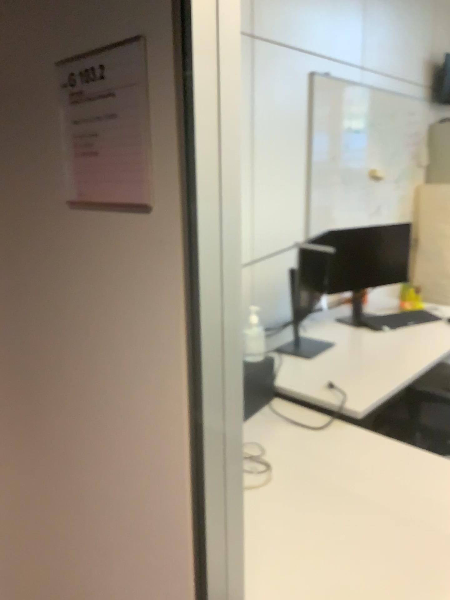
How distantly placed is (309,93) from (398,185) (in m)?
0.58

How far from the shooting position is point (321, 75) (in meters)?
2.15

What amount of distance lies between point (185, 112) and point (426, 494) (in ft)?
3.74

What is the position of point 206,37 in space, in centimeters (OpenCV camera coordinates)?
(-2, -31, 62)

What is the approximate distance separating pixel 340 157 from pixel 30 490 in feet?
5.52

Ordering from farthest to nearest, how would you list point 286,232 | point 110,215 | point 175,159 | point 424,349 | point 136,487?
1. point 286,232
2. point 424,349
3. point 136,487
4. point 110,215
5. point 175,159

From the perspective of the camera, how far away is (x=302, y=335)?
98.5 inches

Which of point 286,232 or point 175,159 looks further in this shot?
point 286,232

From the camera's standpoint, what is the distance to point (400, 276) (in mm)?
2051

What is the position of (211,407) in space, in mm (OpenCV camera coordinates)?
(-19, 165, 732)

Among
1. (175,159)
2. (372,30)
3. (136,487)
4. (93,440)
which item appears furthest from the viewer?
(372,30)

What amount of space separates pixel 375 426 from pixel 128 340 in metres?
1.52

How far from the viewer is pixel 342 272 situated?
2.26 m

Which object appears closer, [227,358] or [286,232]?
[227,358]

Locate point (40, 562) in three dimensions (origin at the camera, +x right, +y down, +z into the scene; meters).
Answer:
(-0.41, 0.61, 1.14)

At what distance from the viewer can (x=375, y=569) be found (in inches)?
41.9

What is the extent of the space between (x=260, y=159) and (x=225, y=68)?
1778mm

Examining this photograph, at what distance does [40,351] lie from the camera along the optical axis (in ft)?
3.29

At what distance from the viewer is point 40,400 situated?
1.03 m

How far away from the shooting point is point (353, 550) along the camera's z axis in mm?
1116

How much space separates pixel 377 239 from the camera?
6.88 feet

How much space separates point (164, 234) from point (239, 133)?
0.18 m

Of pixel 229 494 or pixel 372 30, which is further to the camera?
pixel 372 30
